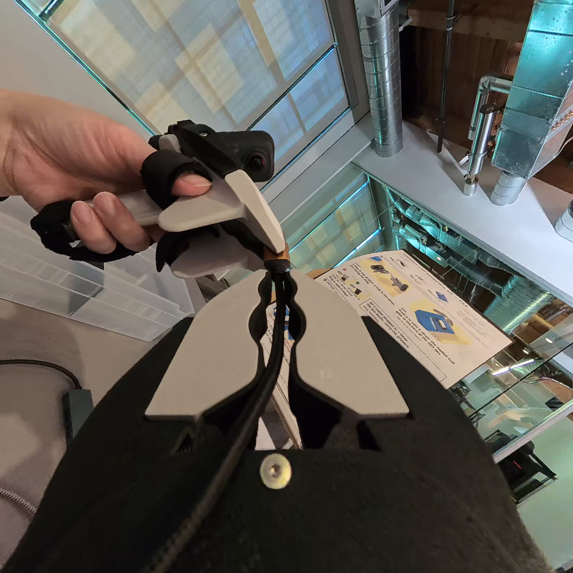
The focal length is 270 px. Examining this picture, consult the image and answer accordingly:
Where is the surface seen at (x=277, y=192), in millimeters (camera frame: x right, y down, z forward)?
(-120, -1296, 3652)

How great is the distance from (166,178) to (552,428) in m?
6.57

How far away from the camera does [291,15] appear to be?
2.43 m

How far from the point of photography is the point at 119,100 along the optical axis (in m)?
2.19

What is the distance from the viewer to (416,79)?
3.15 meters

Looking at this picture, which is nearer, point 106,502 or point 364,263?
point 106,502

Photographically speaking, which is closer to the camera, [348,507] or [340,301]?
[348,507]

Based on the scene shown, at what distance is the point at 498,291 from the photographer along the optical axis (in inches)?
149.76

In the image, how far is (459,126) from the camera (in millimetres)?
3059

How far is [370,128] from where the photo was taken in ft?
11.19

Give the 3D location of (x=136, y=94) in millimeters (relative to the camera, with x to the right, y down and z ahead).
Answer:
(-1287, -1643, 2235)

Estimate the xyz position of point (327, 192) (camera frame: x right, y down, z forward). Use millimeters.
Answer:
(570, -1319, 3733)

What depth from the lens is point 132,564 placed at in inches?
1.54

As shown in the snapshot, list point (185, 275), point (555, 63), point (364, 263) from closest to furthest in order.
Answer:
point (185, 275) < point (364, 263) < point (555, 63)

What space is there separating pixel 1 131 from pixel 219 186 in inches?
5.07

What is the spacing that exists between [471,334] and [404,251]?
0.25 metres

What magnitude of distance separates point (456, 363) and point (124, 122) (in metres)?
2.95

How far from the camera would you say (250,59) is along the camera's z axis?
2505 mm

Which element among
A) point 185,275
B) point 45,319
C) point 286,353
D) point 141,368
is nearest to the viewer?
point 141,368

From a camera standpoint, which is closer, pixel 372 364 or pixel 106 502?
pixel 106 502

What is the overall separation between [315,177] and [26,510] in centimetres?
373.3

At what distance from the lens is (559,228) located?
226.7 centimetres
